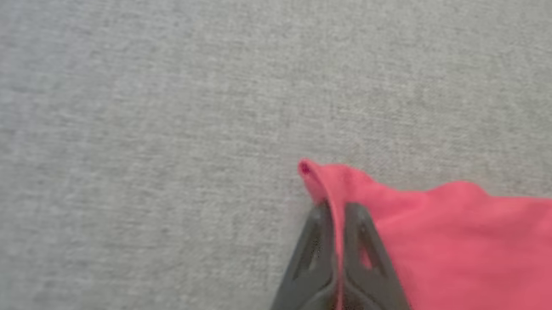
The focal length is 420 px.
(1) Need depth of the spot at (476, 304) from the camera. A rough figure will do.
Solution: That's 94 mm.
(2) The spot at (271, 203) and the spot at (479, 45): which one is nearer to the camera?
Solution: Pretty sure it's the spot at (271, 203).
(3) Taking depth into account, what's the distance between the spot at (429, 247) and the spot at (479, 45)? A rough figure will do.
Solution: Close to 88 mm.
